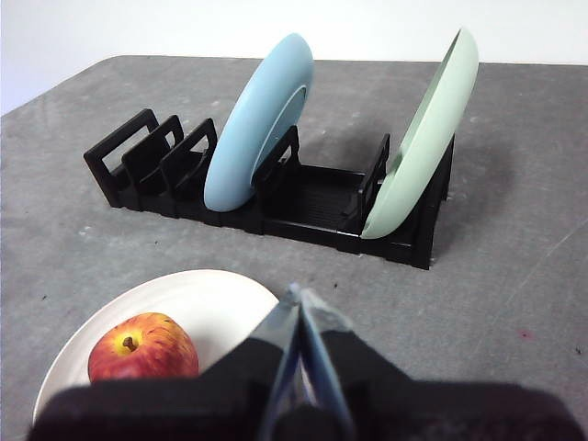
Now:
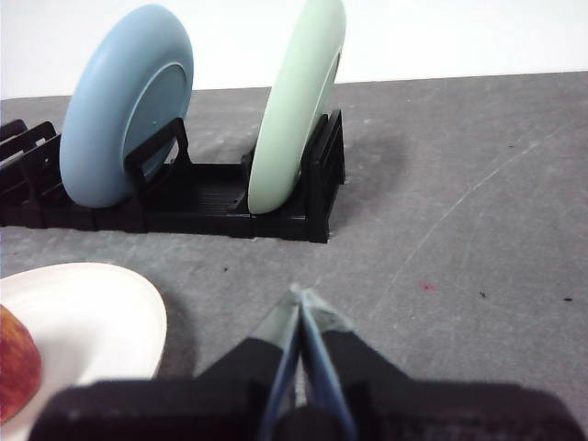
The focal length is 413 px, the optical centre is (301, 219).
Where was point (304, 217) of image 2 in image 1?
[410, 245]
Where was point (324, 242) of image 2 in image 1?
[426, 268]
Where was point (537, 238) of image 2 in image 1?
out of view
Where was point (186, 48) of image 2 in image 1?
[311, 69]
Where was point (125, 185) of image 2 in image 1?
[249, 193]
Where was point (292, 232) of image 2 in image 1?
[396, 256]
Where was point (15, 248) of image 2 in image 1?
[155, 236]
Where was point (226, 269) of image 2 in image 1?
[336, 286]
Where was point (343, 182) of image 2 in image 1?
[445, 198]
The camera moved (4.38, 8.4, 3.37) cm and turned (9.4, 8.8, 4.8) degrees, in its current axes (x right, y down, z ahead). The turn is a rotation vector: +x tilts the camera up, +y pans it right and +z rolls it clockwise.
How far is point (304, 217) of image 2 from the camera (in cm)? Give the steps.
In image 1: (410, 245)
Lens distortion: small
Corrected for the turn = (410, 245) rotated by (-9.4, -8.8, -4.8) degrees = (350, 306)
Disparity in y = 306 - 217 = 89 px
Pixels from centre = 306 - 219 = 87 px
Depth = (focal length · move down - pixels from centre · move ahead) / disparity = (413 · 8.4 - 87 · 3.37) / 89 = (3469.2 - 293.19) / 89 = 3176.01 / 89 = 35.7 cm
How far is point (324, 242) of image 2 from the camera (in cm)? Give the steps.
In image 1: (426, 268)
Lens distortion: small
Corrected for the turn = (426, 268) rotated by (-9.4, -8.8, -4.8) degrees = (368, 328)
Disparity in y = 328 - 242 = 86 px
Pixels from centre = 328 - 219 = 109 px
Depth = (focal length · move down - pixels from centre · move ahead) / disparity = (413 · 8.4 - 109 · 3.37) / 86 = (3469.2 - 367.33) / 86 = 3101.87 / 86 = 36.1 cm
